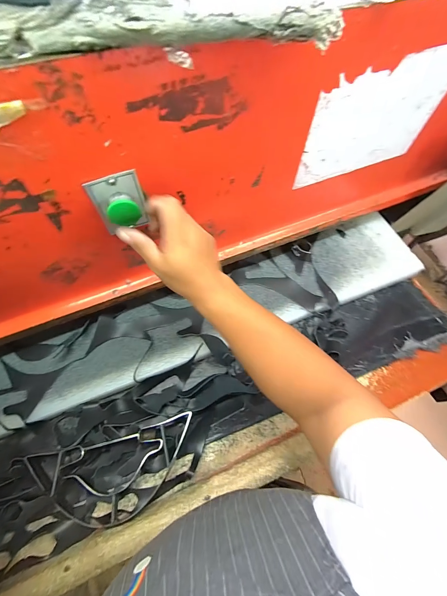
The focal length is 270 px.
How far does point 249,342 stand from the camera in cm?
31.8

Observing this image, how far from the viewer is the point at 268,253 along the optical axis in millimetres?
611

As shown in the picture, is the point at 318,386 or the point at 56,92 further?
the point at 318,386

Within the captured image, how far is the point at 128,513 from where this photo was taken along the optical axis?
1.320 feet

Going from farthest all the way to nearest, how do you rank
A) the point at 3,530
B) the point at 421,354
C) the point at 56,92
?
1. the point at 421,354
2. the point at 3,530
3. the point at 56,92

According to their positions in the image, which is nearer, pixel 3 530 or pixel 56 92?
pixel 56 92

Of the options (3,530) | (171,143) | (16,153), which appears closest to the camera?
(16,153)

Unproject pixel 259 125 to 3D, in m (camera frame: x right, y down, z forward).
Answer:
(0.045, -0.217, 0.336)

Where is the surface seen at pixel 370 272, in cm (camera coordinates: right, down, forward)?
(32.8, -5.7, 59.7)

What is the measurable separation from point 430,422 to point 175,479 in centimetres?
169.9

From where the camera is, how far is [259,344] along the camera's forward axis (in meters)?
0.32

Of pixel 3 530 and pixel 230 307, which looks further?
pixel 3 530

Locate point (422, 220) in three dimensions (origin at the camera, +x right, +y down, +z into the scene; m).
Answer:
(0.516, -0.201, 0.696)

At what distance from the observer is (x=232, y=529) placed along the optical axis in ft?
0.80

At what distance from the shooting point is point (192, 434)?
1.528 feet

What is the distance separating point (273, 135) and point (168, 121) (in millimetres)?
149

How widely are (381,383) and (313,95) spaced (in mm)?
492

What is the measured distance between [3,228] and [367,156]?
56.4cm

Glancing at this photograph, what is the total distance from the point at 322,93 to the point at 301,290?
1.121 ft

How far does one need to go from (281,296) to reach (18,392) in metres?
0.52

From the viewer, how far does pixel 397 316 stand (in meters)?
0.57

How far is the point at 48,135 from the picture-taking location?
0.834 ft

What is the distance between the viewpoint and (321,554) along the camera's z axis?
0.20 metres
